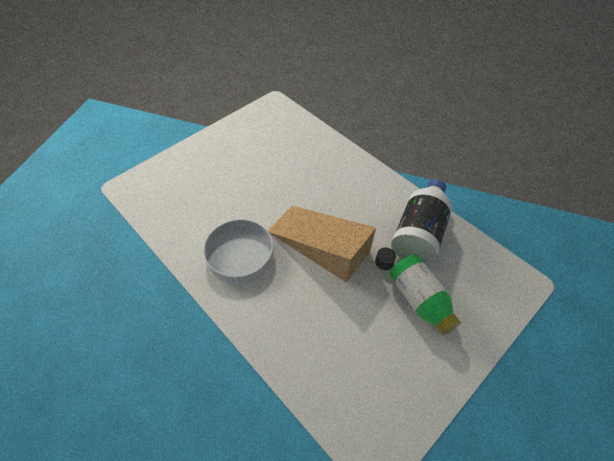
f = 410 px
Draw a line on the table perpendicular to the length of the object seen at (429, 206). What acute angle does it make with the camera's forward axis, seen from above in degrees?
65 degrees.
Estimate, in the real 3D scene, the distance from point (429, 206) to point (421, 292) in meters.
0.133 meters.
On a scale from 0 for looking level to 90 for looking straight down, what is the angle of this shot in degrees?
55 degrees.
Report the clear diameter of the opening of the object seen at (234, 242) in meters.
0.100 meters.
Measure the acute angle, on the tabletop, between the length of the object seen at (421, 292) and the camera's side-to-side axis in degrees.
63 degrees.
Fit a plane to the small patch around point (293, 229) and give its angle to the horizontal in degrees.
23 degrees.
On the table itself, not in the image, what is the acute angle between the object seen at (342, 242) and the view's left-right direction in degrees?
37 degrees.
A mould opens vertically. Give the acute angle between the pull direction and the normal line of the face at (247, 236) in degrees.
0 degrees.
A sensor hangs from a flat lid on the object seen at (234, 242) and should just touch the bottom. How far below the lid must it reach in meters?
0.020 meters.
